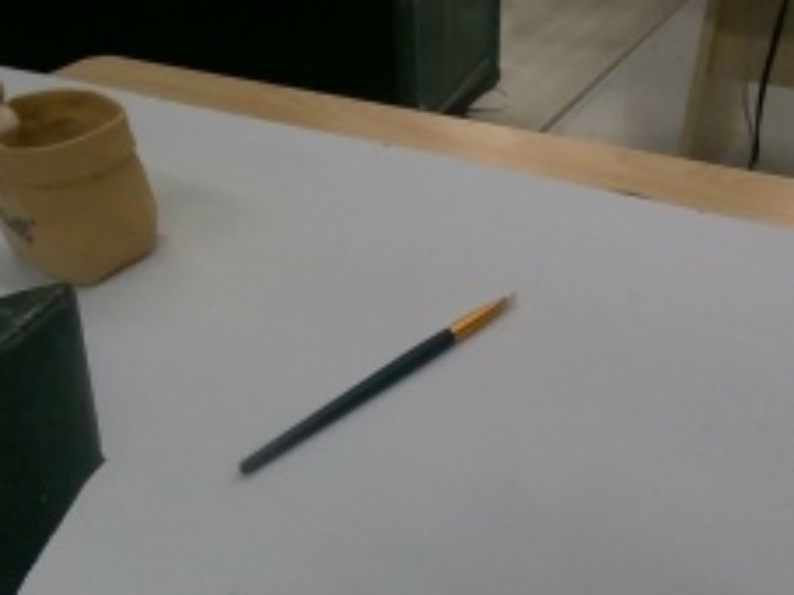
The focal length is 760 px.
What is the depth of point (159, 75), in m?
0.68
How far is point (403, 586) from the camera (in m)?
0.24
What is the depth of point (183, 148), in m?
0.51
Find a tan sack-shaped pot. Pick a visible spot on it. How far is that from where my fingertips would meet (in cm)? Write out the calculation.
Where the fingertips would meet: at (471, 383), depth ≈ 11.2 cm
Tan sack-shaped pot: at (64, 173), depth ≈ 34.8 cm
Forward = object depth − fingertip depth = 34.8 − 11.2 = 23.6 cm
Right of the fingertips ≈ -16.8 cm
Down from the fingertips ≈ -8.3 cm
Total distance = √(forward² + right² + down²) = √(23.6² + (-16.8)² + (-8.3)²) = 30.1 cm
